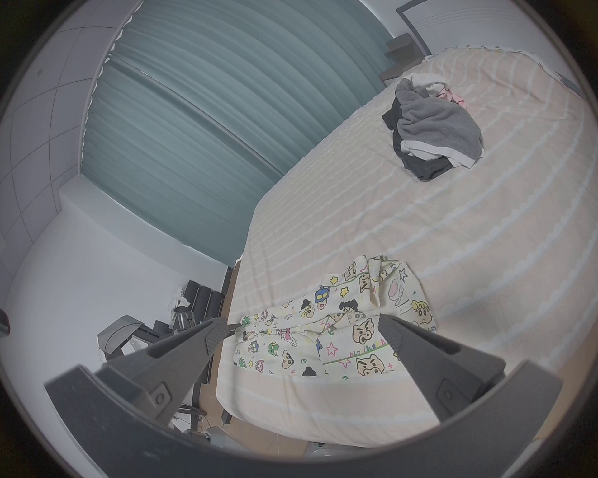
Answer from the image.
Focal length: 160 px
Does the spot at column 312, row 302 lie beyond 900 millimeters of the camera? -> no
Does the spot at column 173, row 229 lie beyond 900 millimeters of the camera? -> yes
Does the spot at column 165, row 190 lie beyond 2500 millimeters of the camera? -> no
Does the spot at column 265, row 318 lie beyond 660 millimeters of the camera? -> no
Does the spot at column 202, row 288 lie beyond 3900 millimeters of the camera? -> no
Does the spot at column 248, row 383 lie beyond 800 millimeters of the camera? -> no
